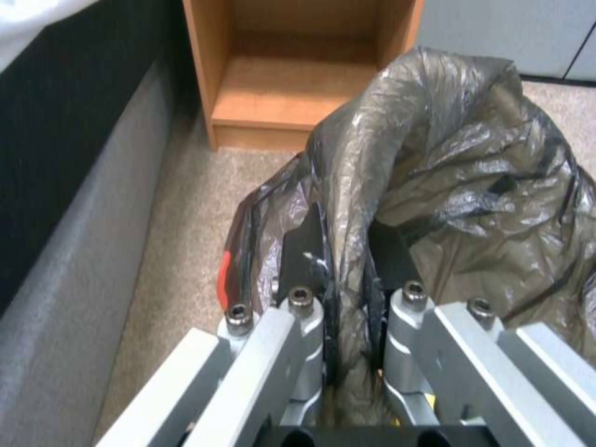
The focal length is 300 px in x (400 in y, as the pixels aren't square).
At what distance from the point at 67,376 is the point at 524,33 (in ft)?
3.609

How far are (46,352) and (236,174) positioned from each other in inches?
15.90

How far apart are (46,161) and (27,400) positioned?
17.6 centimetres

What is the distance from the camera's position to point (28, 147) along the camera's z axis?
0.283 m

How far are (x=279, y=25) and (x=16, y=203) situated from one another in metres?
0.683

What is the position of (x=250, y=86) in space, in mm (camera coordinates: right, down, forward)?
(-105, -236, 685)

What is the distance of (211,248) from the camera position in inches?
21.83

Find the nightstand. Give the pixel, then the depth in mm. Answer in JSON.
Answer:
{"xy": [292, 92], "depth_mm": 681}

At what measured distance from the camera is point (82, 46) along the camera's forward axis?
34.0cm

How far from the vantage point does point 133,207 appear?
500 millimetres

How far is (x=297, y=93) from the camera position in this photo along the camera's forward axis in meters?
0.679

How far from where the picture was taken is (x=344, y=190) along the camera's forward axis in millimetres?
129

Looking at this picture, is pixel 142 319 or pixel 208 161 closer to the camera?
pixel 142 319

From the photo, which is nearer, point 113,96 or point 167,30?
point 113,96

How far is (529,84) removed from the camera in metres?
0.856

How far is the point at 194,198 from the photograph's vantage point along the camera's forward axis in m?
0.609

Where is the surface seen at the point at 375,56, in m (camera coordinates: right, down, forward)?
(0.196, -0.321, 0.762)

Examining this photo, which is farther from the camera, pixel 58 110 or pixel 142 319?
pixel 142 319

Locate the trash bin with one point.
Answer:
(472,180)
